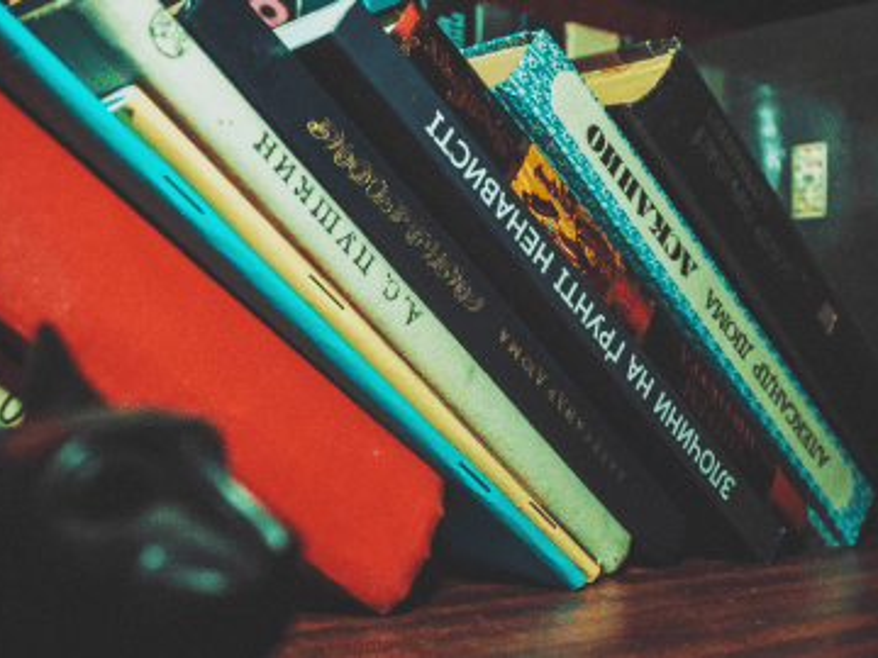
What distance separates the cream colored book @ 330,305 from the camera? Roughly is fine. Roughly 15 inches
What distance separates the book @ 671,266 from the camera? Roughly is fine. Roughly 18 inches
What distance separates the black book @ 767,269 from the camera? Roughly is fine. Roughly 19 inches
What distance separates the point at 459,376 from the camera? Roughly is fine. Roughly 16 inches
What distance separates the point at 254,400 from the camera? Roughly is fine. Roughly 14 inches
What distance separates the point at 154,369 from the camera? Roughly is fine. Roughly 13 inches
